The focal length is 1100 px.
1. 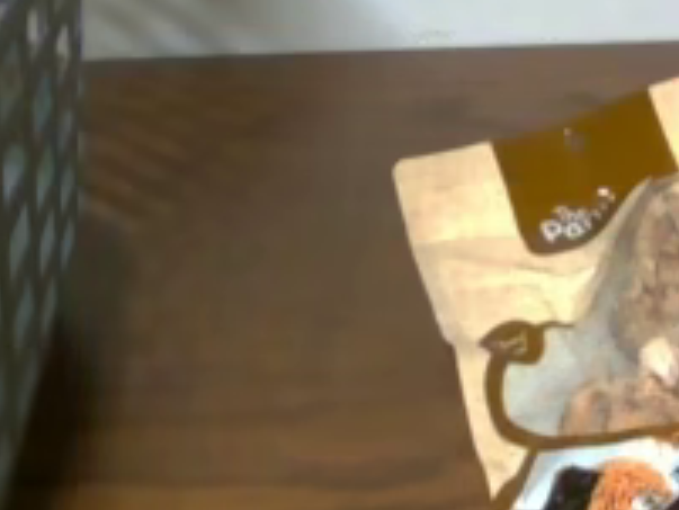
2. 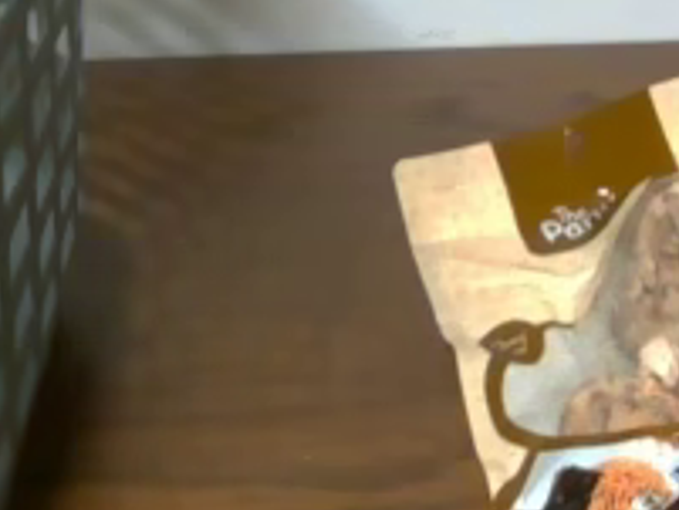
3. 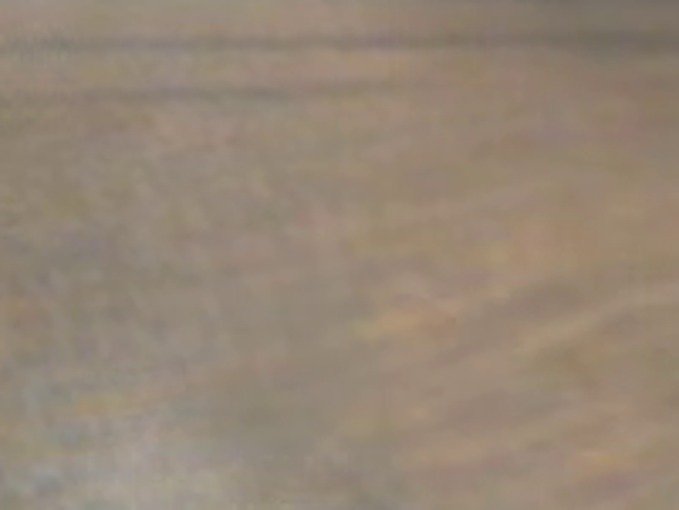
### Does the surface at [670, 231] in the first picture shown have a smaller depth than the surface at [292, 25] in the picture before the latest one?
yes

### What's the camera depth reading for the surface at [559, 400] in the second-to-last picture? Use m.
0.355

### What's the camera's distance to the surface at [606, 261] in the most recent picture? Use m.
0.324

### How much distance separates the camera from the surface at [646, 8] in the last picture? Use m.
0.333

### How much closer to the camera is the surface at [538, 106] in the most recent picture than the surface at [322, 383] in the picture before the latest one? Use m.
0.053

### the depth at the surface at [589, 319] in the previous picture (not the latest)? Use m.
0.388

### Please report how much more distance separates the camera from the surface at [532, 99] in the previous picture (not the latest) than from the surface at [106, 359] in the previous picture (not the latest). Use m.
0.178

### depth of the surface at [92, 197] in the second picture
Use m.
0.488

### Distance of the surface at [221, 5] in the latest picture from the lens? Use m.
0.329

